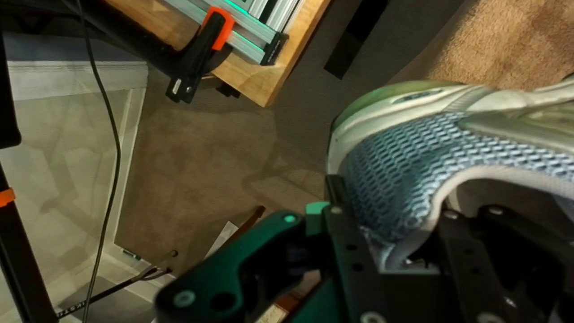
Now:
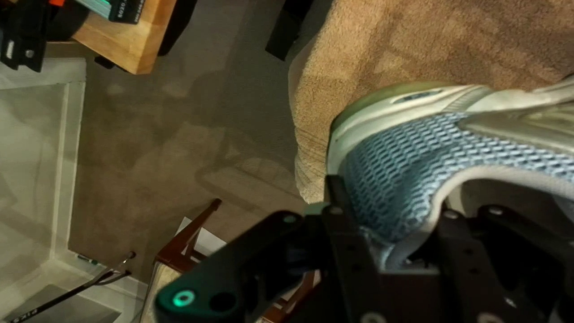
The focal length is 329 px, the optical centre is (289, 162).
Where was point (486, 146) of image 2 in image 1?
moved
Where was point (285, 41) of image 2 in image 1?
[344, 60]
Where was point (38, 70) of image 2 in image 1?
[189, 102]
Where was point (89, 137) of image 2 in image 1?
[144, 140]
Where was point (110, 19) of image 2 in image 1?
[261, 63]
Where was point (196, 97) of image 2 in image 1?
[250, 108]
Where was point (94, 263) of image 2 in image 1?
[138, 258]
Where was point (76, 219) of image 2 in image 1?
[124, 215]
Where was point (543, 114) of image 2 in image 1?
moved
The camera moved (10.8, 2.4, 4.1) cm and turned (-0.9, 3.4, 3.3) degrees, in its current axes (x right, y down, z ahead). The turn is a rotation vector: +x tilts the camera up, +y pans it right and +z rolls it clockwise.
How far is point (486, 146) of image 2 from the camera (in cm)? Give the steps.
Match in image 1: it moved, so can't triangulate
Estimated depth: about 12.3 cm
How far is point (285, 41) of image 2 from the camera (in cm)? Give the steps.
Match in image 1: (344, 60)
Lens distortion: small
With the camera's turn undone = (344, 60) rotated by (0.9, -3.4, -3.3) degrees = (318, 53)
Disparity in x = 318 - 285 = 33 px
Pixels from centre = 318 - 289 = 29 px
Depth = (focal length * move right - pixels from centre * move ahead) / disparity = (329 * 10.8 - 29 * 4.1) / 33 = (3553.2 - 118.9) / 33 = 3434.3 / 33 = 104.1 cm
